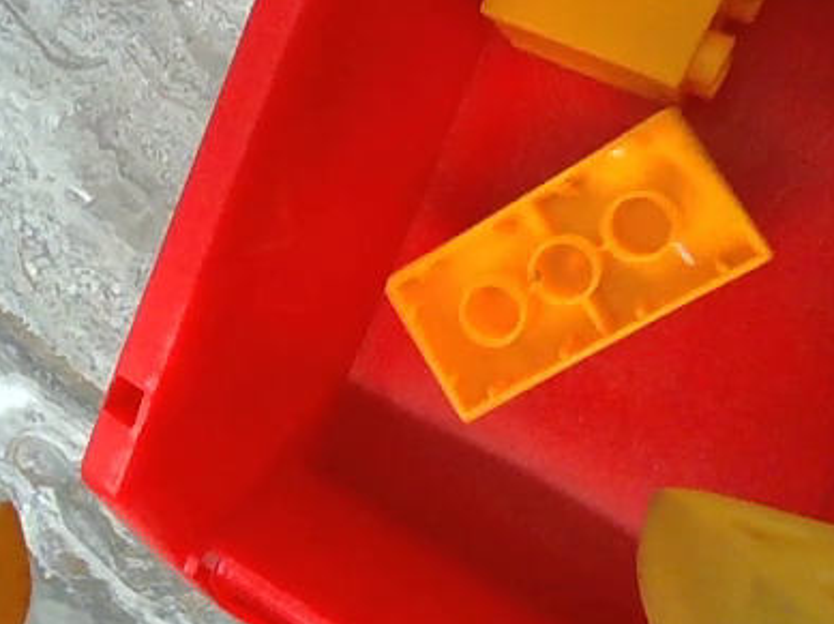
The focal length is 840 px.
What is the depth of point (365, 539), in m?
0.187
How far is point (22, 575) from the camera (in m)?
0.094
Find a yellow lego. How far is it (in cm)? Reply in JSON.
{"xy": [637, 228], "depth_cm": 14.8}
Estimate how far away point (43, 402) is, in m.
0.246
